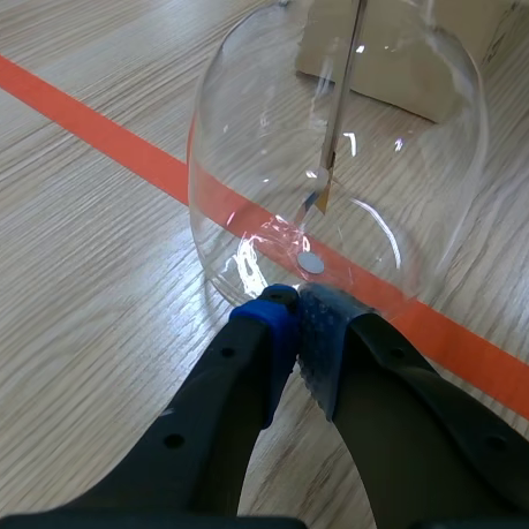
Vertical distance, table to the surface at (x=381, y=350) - 0.068 meters.
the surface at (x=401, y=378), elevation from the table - 0.074 meters.
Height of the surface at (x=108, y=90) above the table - 0.000 meters.
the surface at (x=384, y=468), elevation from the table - 0.056 meters.
